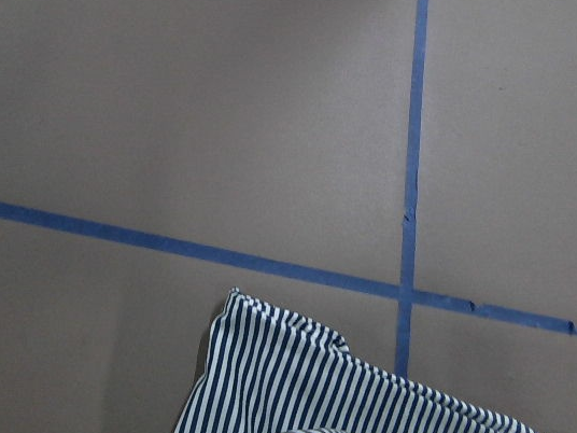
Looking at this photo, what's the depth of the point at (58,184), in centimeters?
32.1 centimeters.
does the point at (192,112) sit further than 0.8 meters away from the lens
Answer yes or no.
No.
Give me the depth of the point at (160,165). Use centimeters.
33.9 centimeters.
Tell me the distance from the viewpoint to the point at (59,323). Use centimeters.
29.7 centimeters.
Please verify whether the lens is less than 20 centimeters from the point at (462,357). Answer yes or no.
No.
